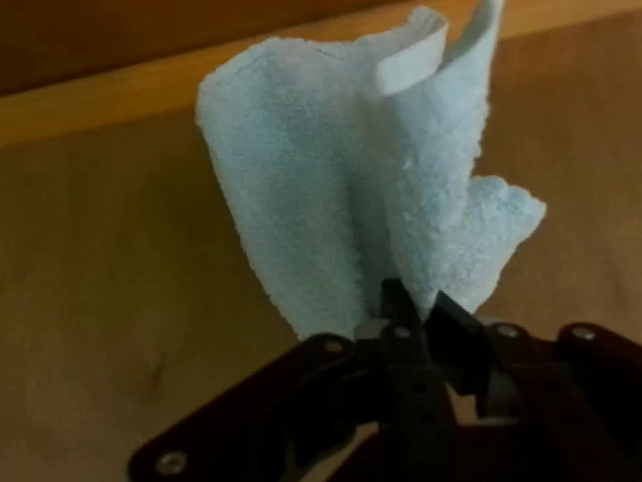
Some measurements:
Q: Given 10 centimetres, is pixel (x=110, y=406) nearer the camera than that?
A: No.
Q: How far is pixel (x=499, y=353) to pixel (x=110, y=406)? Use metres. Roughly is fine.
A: 0.21
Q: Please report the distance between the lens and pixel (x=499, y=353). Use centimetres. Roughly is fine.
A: 11
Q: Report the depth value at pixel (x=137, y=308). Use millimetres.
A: 268
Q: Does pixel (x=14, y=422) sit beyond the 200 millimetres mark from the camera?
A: Yes.
